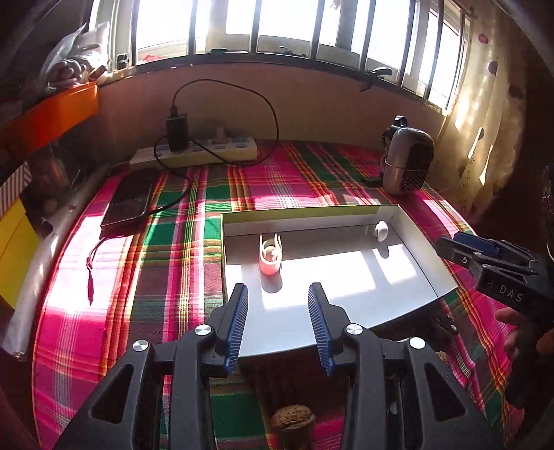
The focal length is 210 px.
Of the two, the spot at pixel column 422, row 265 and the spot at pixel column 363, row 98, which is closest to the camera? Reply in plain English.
Of the spot at pixel column 422, row 265 and the spot at pixel column 363, row 98, the camera is closer to the spot at pixel column 422, row 265.
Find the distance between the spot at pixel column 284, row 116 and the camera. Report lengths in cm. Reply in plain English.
The camera is separated from the spot at pixel column 284, row 116 by 46.1 cm.
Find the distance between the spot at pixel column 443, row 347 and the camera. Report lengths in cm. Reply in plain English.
From where the picture was taken, the spot at pixel column 443, row 347 is about 15.7 cm away.
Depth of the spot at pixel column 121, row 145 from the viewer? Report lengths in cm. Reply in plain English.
The spot at pixel column 121, row 145 lies at roughly 38.8 cm from the camera.
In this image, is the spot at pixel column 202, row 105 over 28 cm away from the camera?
Yes
